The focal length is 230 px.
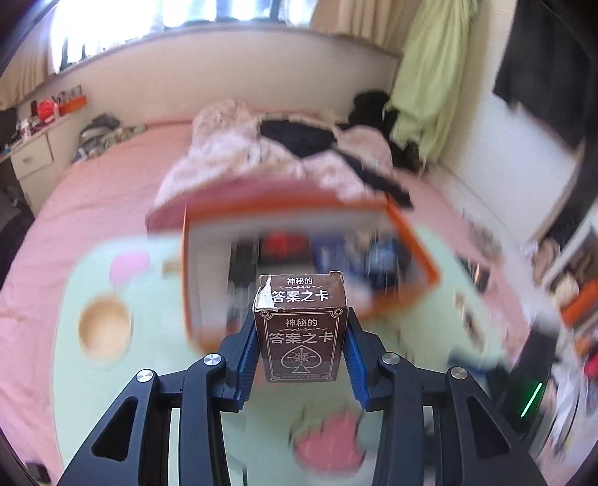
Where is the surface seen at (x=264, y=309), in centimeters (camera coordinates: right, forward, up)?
(-1.4, 9.0, -2.7)

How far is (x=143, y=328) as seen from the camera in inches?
7.61

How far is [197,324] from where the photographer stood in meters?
0.204

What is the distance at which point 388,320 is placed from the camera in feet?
0.846

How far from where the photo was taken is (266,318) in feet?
0.300

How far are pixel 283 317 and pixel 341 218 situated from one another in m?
0.212

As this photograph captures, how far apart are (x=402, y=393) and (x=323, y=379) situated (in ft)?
0.210

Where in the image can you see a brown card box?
[302,331]

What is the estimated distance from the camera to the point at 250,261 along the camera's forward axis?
25.0 centimetres

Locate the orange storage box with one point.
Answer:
(410, 233)

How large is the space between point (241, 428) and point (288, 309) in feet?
0.511

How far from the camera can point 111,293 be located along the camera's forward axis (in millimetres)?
209

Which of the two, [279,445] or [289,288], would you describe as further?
[279,445]

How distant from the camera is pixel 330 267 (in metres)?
0.251

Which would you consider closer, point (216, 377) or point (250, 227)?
point (216, 377)

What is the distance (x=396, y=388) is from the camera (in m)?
0.057

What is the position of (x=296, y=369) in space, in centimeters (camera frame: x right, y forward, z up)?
(-0.1, 10.5, -6.3)

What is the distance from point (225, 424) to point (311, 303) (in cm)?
16.3

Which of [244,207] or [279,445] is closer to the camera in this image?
[279,445]
